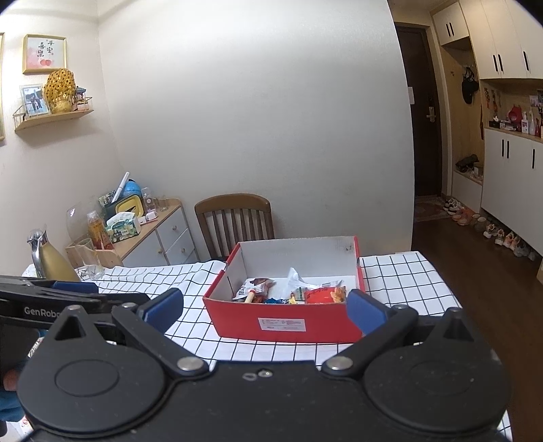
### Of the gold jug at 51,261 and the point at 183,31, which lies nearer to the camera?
The gold jug at 51,261 is nearer.

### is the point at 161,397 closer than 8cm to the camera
yes

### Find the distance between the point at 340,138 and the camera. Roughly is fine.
I'd say 112cm.

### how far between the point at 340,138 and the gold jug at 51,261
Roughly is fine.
~125cm

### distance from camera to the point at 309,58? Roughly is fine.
97cm or so.

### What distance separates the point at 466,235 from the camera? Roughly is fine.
Around 183cm.

